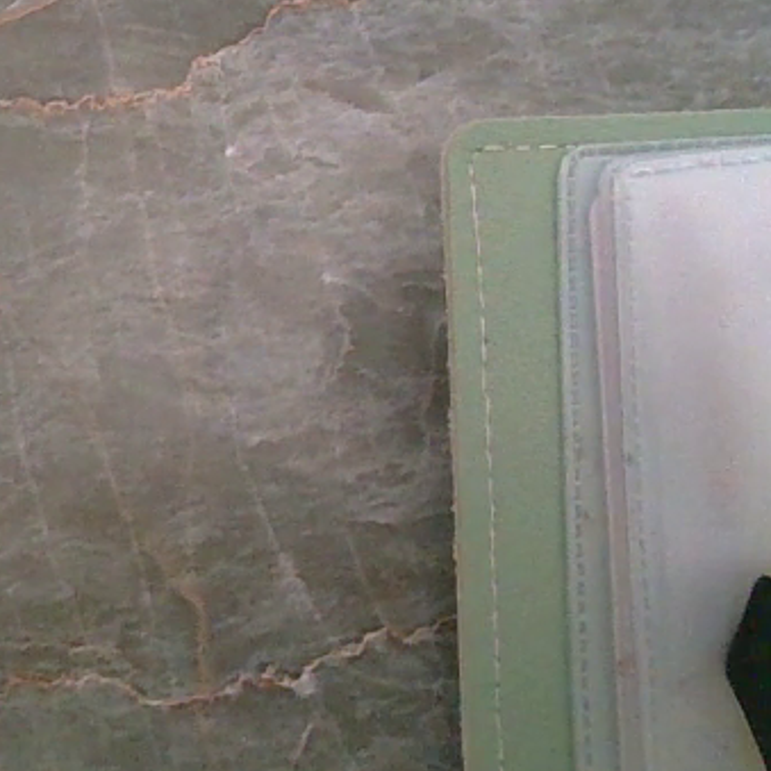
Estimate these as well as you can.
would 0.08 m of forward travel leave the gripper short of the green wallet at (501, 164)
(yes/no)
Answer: No.
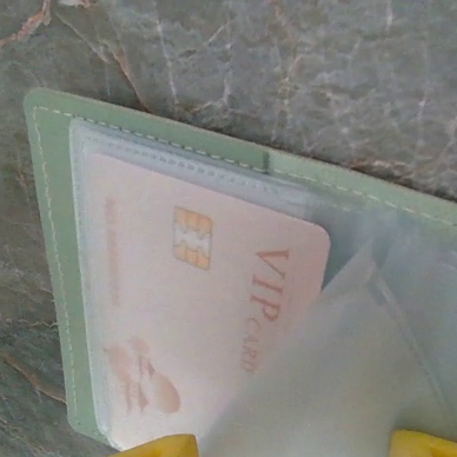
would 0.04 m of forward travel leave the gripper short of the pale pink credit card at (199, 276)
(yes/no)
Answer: No.
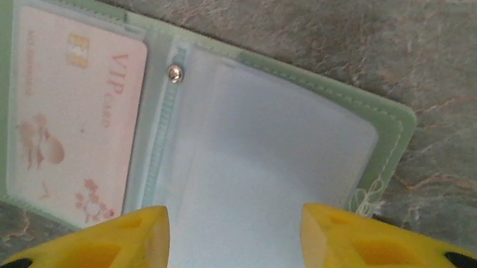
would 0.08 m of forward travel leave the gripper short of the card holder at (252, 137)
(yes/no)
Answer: No.
